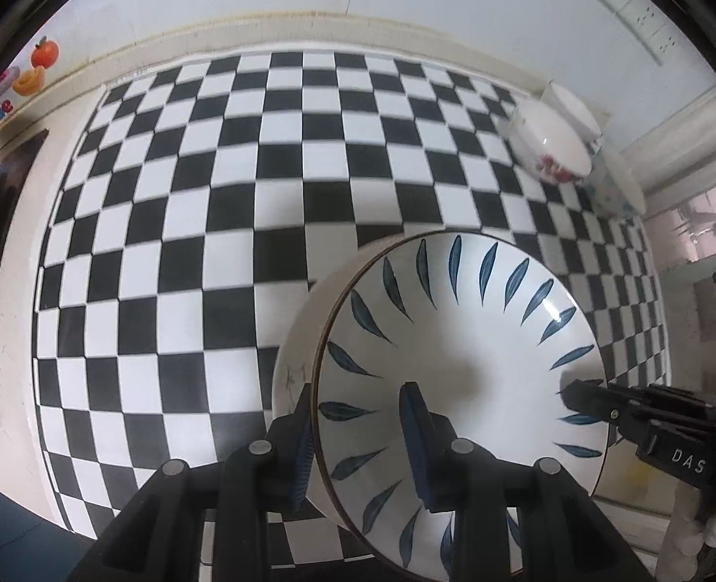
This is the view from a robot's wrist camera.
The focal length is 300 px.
Q1. What's the depth to pixel [207, 265]?
A1. around 19.5 cm

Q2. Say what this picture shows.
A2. A black gripper is at a white plate with blue leaf-shaped marks, above a black-and-white checkered surface with some bowls or cups at the far corner.

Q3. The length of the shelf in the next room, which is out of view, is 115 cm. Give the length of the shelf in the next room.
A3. The shelf in the next room is 115 cm long.

Q4. Depth comparison between pixel [426, 222] and pixel [172, 399]: which is farther?
A4. pixel [426, 222]

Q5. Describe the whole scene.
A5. A checkered black-and-white surface fills most of the view, with a pale wall behind it and fruit pictures at the upper left. A large white dish with a ring of blue leaf-shaped marks is in the foreground beside black gripper parts, with another pale round dish partly hidden behind it. A few small bowls or cups sit close together toward the upper right.

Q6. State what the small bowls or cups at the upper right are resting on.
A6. They are resting on the black-and-white checkered surface.

Q7. Which is farther out, the checkered cloth at [213, 226] or the rose-patterned bowl at [551, 143]?
A7. the rose-patterned bowl

